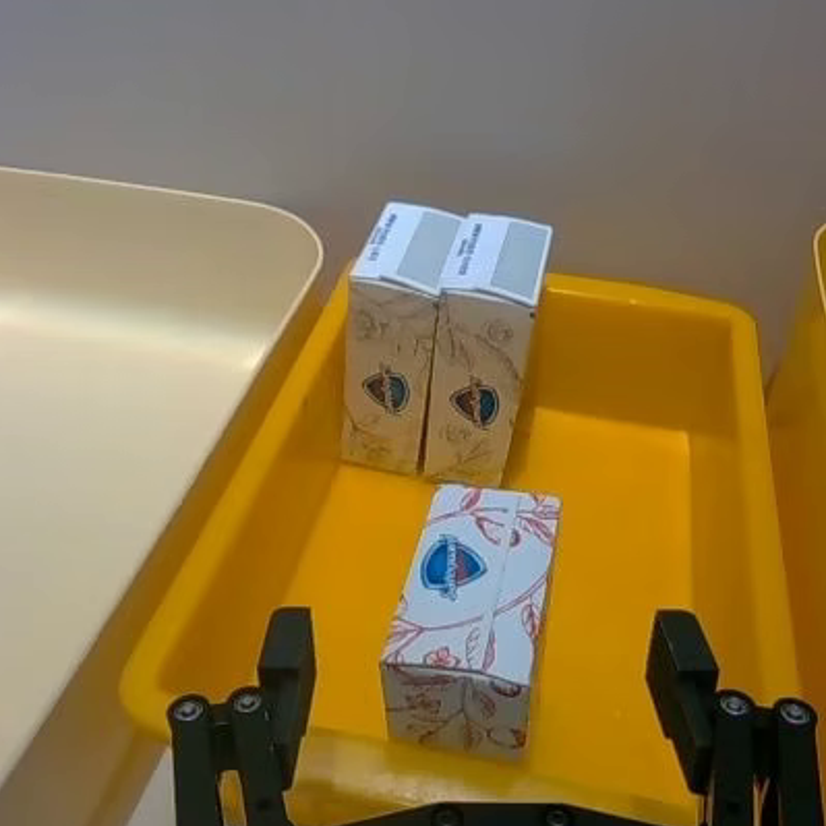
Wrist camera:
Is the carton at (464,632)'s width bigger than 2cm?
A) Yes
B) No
A) Yes
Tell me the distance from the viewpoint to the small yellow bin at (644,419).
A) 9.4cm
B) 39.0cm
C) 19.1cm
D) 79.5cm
B) 39.0cm
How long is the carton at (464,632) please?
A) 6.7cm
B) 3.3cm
A) 6.7cm
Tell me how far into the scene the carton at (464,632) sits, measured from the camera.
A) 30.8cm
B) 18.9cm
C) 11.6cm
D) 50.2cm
B) 18.9cm
